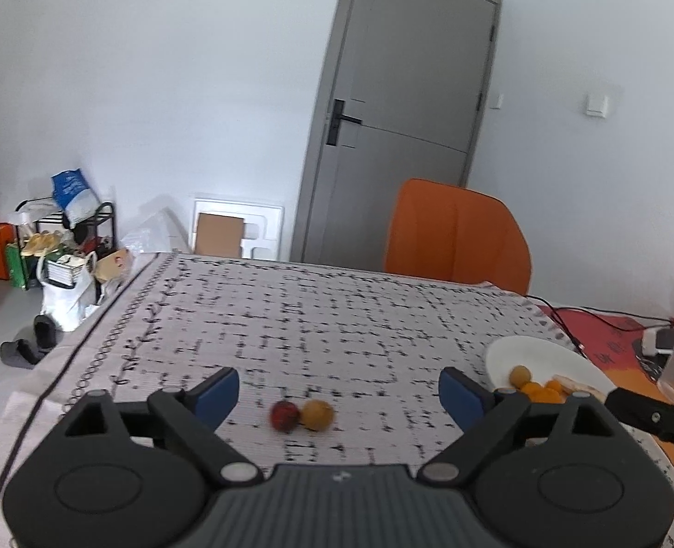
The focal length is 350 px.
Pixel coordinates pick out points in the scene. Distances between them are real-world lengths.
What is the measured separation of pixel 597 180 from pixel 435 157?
0.936 metres

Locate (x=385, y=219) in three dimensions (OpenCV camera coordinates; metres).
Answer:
(0.259, -0.291, 1.811)

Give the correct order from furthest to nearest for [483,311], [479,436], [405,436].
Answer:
[483,311] > [405,436] > [479,436]

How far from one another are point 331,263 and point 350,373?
60.91 inches

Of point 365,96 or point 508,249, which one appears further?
point 365,96

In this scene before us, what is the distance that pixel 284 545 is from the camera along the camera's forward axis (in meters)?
0.039

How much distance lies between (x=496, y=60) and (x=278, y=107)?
1.204m

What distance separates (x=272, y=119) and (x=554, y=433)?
1712 millimetres

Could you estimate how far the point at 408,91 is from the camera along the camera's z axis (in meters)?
1.554

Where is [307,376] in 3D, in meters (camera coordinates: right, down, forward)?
(-0.027, 0.094, 0.309)

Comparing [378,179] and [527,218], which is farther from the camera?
[378,179]

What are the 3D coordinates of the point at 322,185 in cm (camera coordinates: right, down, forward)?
(-7.1, -44.6, 169.7)

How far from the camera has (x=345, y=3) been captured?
131.9 cm

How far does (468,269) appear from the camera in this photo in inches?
35.49

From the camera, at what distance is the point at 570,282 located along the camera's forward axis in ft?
3.335

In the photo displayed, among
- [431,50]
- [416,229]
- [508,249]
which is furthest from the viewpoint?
[431,50]

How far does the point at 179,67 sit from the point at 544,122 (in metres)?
1.701

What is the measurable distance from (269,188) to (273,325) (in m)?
1.402

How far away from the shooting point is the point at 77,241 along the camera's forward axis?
4.710 ft

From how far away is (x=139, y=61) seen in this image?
128.3cm

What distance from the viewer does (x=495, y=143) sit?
1.524m

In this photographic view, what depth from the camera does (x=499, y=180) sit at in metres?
1.486

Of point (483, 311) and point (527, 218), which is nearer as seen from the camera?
point (483, 311)
